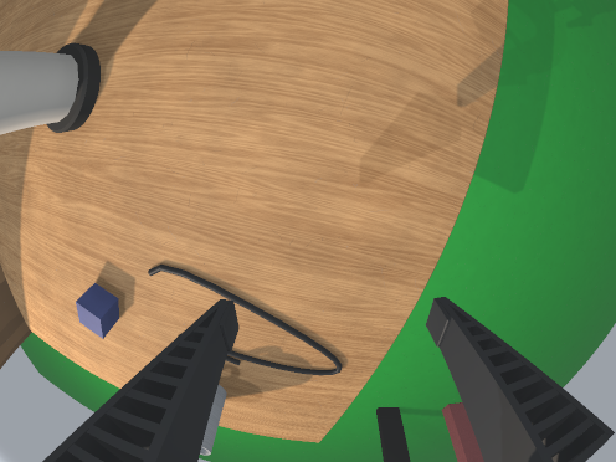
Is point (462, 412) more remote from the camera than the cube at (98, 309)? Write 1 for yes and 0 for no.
1

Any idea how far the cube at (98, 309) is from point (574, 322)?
300.8 cm

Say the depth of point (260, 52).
14.9 cm

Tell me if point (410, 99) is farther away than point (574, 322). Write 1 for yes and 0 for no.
0

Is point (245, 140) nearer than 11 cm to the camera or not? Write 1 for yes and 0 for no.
0

